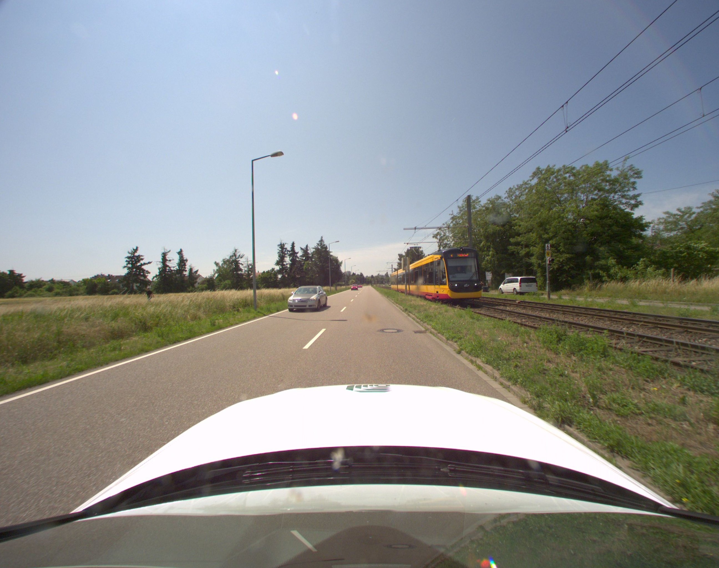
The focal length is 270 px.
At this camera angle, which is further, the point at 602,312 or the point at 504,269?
the point at 504,269

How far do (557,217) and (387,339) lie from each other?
26581 millimetres

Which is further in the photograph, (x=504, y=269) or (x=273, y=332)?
(x=504, y=269)

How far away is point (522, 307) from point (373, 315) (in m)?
8.13

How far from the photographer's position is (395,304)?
65.0ft

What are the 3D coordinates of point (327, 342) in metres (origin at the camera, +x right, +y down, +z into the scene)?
(-1.00, 1.60, 7.22)

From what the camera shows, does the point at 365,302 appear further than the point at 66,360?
Yes

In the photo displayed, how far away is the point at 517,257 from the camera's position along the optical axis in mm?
35060

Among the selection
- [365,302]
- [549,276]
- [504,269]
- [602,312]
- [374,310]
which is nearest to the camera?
[602,312]

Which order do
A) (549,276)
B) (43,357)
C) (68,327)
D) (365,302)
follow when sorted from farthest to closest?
(549,276) > (365,302) > (68,327) > (43,357)

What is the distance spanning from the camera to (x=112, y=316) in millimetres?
8946

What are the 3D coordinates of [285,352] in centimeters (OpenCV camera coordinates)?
(-186, 161, 630)

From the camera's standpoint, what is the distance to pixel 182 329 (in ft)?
29.1

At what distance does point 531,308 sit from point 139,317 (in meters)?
16.5

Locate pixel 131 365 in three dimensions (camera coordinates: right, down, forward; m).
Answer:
(-4.68, 1.64, 5.40)

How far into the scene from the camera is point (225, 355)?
6.01 m

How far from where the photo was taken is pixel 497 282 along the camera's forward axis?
4001cm

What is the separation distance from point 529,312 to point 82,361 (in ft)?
48.5

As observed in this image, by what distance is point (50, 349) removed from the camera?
5.83 meters

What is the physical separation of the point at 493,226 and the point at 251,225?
29.6 meters

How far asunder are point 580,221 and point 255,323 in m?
26.3

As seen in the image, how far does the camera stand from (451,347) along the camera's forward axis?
6434 millimetres

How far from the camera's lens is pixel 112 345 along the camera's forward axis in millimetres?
6350
